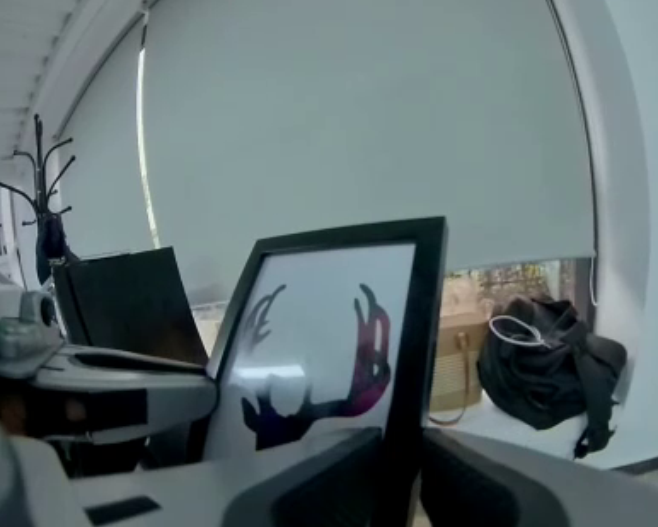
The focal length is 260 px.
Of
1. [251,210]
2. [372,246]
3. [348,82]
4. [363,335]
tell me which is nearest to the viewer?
[363,335]

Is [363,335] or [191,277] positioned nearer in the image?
[363,335]

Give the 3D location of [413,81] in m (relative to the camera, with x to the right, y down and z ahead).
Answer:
(0.205, -0.523, 0.638)

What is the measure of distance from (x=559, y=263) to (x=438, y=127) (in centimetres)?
60.6

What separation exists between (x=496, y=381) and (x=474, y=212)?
17.35 inches

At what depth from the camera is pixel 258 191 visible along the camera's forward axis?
892 mm

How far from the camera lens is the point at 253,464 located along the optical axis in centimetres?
6.5

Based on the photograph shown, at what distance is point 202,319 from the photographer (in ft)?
5.217

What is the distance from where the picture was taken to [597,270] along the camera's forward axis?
488 millimetres

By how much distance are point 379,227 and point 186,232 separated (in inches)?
44.02

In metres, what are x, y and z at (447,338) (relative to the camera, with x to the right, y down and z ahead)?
(0.297, 0.191, 0.591)

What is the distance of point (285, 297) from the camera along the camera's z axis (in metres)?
0.162

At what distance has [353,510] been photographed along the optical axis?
0.234ft

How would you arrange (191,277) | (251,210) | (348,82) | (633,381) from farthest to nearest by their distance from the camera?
(191,277), (251,210), (348,82), (633,381)

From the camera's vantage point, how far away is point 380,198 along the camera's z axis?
2.364 feet

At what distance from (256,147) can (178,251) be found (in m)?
0.571

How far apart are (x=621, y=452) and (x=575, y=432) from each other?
0.231m

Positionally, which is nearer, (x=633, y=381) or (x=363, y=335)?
(x=363, y=335)

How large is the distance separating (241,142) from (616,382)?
1315 mm

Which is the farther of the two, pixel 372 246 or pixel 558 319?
pixel 558 319

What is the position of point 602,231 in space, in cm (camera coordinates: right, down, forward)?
(72.3, -12.0, 45.5)

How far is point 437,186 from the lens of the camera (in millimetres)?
651

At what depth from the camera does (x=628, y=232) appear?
1.158 feet
